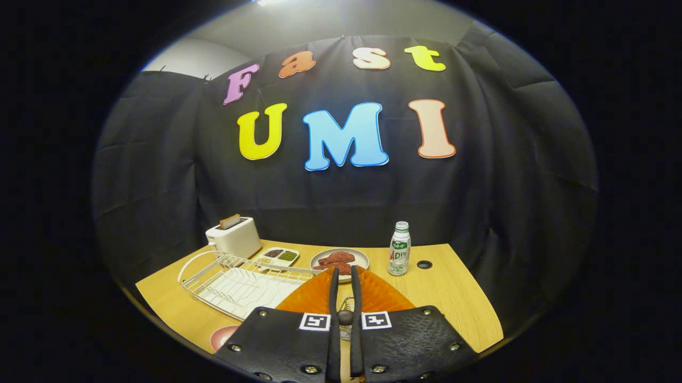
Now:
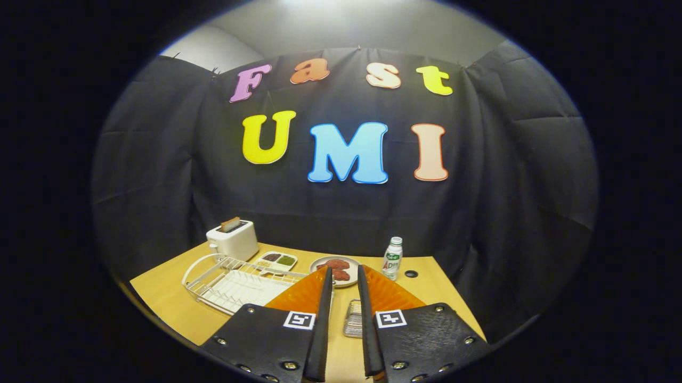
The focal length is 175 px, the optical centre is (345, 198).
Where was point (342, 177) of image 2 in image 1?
[340, 163]
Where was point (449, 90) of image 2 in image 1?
[442, 66]
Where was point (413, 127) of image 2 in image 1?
[410, 104]
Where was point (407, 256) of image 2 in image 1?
[418, 245]
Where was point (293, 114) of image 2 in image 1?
[284, 106]
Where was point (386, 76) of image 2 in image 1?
[374, 59]
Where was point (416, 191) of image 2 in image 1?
[423, 171]
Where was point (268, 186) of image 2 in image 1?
[266, 180]
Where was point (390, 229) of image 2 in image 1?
[398, 215]
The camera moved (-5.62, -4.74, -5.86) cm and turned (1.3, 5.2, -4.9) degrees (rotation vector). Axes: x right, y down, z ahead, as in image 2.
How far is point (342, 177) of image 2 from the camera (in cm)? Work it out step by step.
Same point in image 1: (340, 163)
Lens distortion: small
Without the rotation = (340, 163) rotated by (-1.3, -5.2, 4.9) degrees = (327, 166)
Shift in x = 327 − 342 = -15 px
Pixels from centre = 327 − 345 = -18 px
Depth = (focal length × move right − pixels from centre × move ahead) / shift = (175 × (-5.62) − (-18) × (-5.86)) / (-15) = (-983.5 − 105.48) / (-15) = -1088.98 / (-15) = 72.6 cm
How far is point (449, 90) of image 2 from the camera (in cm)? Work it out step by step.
Same point in image 1: (442, 66)
Lens distortion: too large to triangulate
Depth ≈ 61.3 cm
